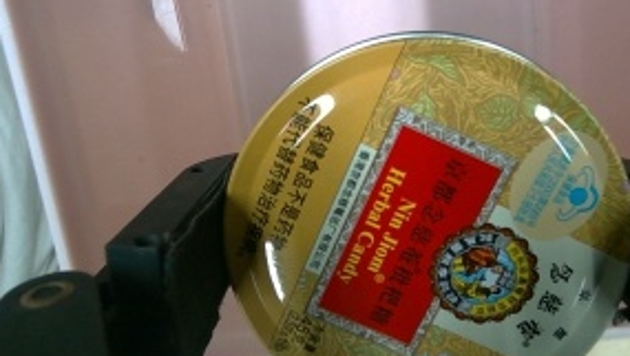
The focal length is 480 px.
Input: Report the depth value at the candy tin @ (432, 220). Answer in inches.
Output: 2.8in
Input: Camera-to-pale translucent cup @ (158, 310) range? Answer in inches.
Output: This image doesn't seem to have a pale translucent cup in it.
